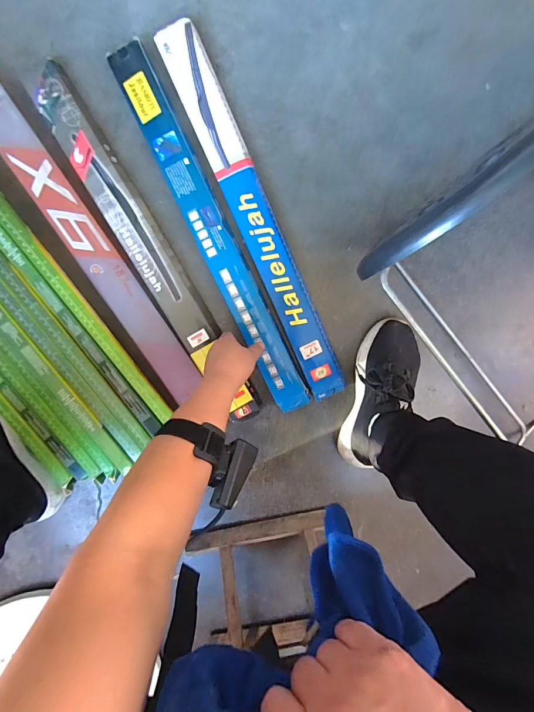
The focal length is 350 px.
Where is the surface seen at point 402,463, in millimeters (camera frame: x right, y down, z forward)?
(164, 129, 418)

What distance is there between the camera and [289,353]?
0.558 m

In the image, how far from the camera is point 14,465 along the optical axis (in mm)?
527

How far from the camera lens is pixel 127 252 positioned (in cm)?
51.3

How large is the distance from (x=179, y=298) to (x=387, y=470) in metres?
0.381

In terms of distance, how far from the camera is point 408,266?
0.560 meters

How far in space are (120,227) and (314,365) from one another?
14.14 inches

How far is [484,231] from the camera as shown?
571 millimetres

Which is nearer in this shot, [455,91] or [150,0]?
[150,0]

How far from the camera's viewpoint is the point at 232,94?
511mm

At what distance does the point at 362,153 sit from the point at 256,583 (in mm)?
777

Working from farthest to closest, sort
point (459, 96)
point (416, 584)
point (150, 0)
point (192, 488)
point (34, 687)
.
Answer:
1. point (416, 584)
2. point (459, 96)
3. point (150, 0)
4. point (192, 488)
5. point (34, 687)

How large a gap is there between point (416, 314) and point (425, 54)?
389 mm

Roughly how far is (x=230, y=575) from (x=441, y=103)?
825 millimetres

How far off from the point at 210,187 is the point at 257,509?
533 mm

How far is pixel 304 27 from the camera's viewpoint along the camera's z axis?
0.524m

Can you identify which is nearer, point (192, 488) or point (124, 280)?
point (192, 488)

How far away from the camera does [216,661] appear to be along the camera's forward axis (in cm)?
20.2

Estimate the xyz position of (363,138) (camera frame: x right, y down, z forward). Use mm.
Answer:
(150, -339, 540)

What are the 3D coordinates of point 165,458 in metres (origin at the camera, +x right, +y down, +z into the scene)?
(-0.086, 0.087, 0.295)

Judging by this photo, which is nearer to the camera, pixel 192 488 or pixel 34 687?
pixel 34 687

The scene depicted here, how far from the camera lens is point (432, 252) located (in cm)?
56.6

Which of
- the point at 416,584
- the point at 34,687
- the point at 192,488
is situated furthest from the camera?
the point at 416,584
